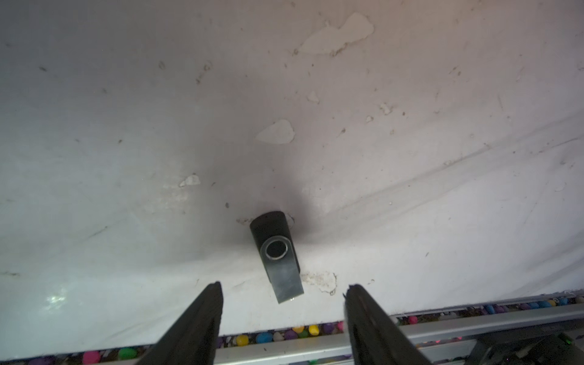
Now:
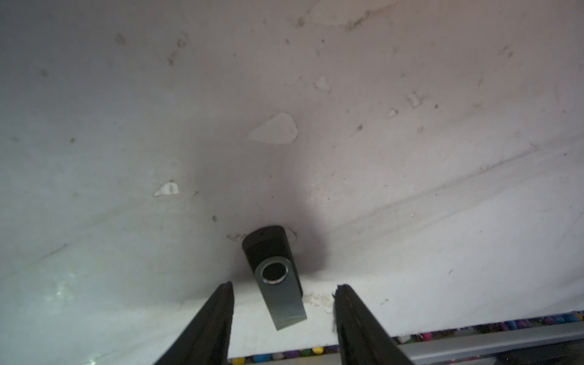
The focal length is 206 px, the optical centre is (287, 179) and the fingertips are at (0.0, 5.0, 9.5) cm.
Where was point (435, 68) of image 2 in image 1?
[401, 84]
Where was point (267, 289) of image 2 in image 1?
[270, 264]
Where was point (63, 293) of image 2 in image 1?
[100, 269]
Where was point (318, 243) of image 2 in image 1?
[312, 227]
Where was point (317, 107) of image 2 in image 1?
[309, 115]
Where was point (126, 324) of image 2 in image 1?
[150, 298]
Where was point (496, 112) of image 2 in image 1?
[453, 118]
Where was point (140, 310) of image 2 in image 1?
[162, 285]
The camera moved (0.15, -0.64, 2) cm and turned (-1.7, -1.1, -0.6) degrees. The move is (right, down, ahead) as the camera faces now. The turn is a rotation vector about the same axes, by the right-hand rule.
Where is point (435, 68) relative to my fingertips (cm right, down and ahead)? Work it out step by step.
Same point in image 1: (401, 84)
Lens distortion: small
Without the rotation = (401, 84) rotated by (1.7, 1.1, 0.6) degrees = (409, 77)
Disparity in x = 409 - 435 = -26 px
Pixels from centre = 409 - 287 = 122 px
Depth = (focal length * move right - pixels from centre * move ahead) / disparity = (206 * 0.15 - 122 * 2) / (-26) = (30.9 - 244) / (-26) = -213.1 / (-26) = 8.2 cm
Right of the camera: about 5.9 cm
Down from the camera: about -4.2 cm
Offset = (right, down, depth) - fingertips = (5.9, -4.2, 8.2) - (0.0, 5.0, 9.5) = (5.9, -9.2, -1.3) cm
Between the fingers? no
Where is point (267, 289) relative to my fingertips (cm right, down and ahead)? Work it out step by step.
Same point in image 1: (270, 264)
Lens distortion: small
Without the rotation = (270, 264) rotated by (1.7, 1.1, 0.6) degrees = (273, 257)
Disparity in y = 257 - 289 = -32 px
Pixels from centre = 257 - 179 = 78 px
Depth = (focal length * move down - pixels from centre * move ahead) / disparity = (206 * (-0.64) - 78 * 2) / (-32) = (-131.84 - 156) / (-32) = -287.84 / (-32) = 9.0 cm
Right of the camera: about -0.9 cm
Down from the camera: about 4.5 cm
Offset = (right, down, depth) - fingertips = (-0.9, 4.5, 9.0) - (0.0, 5.0, 9.5) = (-0.9, -0.5, -0.5) cm
Between the fingers? yes
